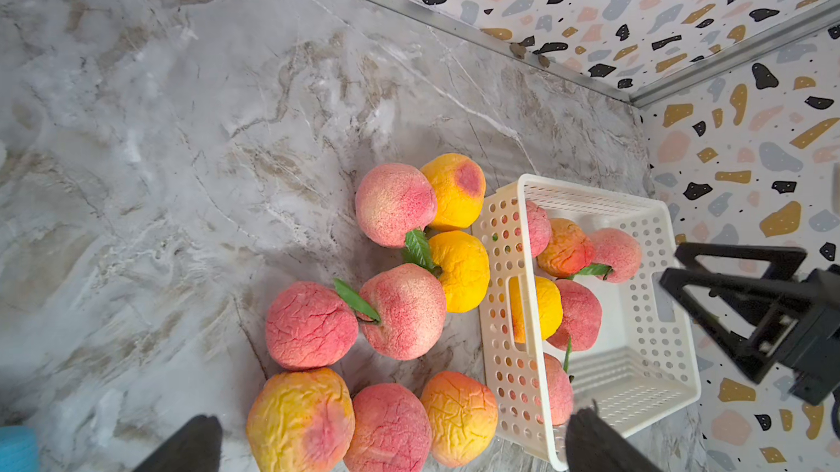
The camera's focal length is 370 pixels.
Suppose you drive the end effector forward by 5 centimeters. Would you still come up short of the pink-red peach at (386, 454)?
Yes.
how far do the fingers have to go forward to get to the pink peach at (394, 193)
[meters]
Something like 0.214 meters.
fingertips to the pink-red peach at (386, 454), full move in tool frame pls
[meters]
Move 0.004 meters to the left, 0.166 meters down and 0.101 meters forward.
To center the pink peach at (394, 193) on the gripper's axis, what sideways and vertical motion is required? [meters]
Aligning the claw with the pink peach at (394, 193) in the gripper's frame takes 0.001 meters to the right and 0.028 meters down.
